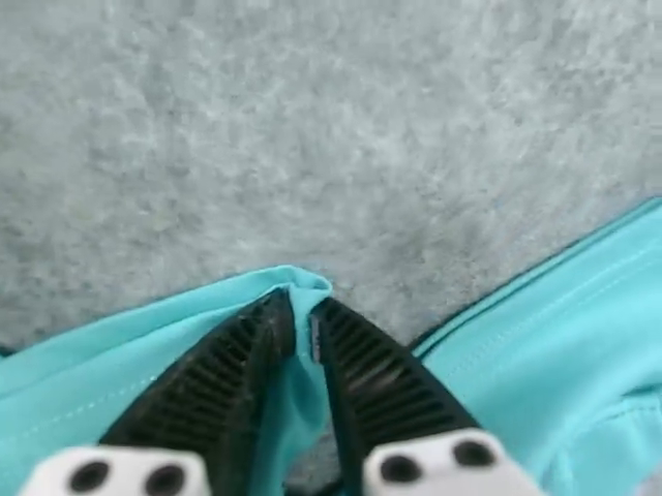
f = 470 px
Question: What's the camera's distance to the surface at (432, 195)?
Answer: 133 millimeters

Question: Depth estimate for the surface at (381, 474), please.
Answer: 75 millimeters

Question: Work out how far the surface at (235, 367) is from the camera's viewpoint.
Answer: 102 millimeters

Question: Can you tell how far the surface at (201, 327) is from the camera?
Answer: 127 millimeters

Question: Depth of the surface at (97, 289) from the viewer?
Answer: 126 millimeters

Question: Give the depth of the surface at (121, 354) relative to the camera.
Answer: 124 millimeters

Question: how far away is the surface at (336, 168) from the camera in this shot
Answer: 124 millimeters

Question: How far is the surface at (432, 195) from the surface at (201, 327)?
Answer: 74 millimeters

